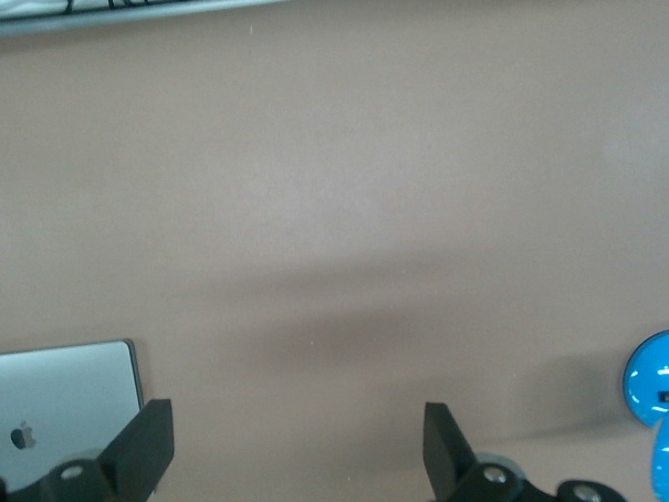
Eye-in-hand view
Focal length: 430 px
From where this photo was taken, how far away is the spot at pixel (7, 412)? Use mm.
About 534 mm
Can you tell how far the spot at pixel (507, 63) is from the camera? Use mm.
About 529 mm
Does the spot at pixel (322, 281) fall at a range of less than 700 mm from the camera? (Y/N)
Y
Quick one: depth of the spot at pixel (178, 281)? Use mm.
About 537 mm
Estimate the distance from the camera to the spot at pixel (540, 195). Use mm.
About 541 mm
